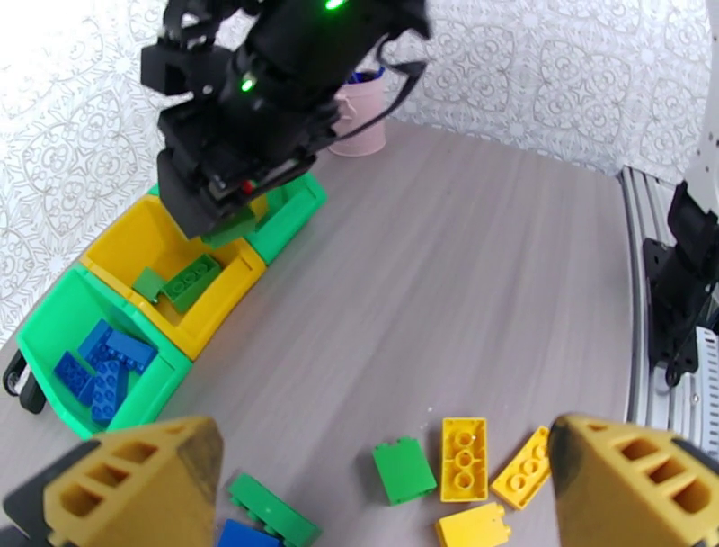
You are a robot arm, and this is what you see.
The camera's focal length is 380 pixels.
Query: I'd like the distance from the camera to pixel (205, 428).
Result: Approx. 83 millimeters.
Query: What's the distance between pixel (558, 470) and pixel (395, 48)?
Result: Approx. 703 millimeters.
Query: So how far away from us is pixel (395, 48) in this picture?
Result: Approx. 617 millimeters.
